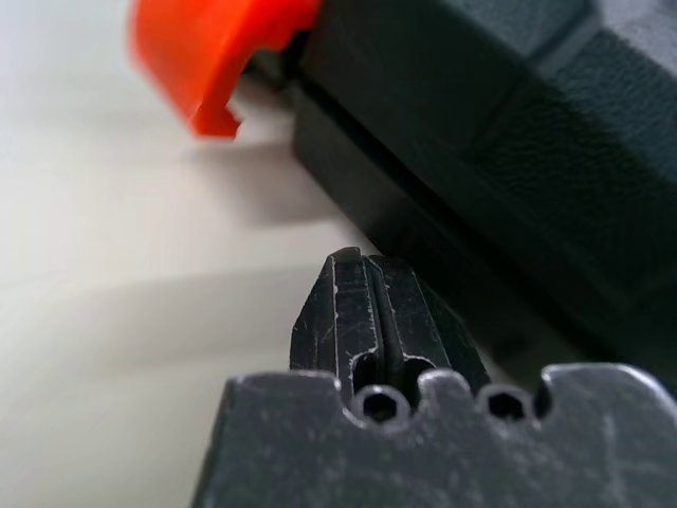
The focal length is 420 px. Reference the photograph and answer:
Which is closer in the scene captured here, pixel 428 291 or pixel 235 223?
pixel 428 291

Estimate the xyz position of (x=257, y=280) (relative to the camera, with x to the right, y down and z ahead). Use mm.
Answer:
(-18, 8, 97)

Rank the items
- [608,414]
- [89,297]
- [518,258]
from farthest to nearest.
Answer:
[89,297], [518,258], [608,414]

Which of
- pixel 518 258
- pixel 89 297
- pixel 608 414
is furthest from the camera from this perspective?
pixel 89 297

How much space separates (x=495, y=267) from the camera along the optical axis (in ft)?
0.24

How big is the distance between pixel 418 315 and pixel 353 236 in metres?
0.04

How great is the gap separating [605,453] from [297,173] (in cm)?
9.0

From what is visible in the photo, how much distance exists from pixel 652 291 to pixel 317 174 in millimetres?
76

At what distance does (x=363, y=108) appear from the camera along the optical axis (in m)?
0.07

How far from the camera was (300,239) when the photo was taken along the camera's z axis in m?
0.10

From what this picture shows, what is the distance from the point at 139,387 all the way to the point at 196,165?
56 mm

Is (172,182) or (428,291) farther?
(172,182)

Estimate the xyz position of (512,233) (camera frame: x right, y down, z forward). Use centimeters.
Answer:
(2.9, -0.2, 6.7)

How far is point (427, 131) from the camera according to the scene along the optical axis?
0.229 ft

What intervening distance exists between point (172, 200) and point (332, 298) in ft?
0.18

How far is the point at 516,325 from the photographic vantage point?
76mm

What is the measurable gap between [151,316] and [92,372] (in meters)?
0.01

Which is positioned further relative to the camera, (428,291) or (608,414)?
(428,291)

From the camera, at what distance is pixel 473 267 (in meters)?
0.07

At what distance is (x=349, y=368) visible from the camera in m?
0.06

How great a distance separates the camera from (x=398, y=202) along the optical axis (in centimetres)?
8.5

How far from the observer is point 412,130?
7.0 cm

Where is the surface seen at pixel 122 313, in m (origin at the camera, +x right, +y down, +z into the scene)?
(-0.045, 0.014, 0.089)
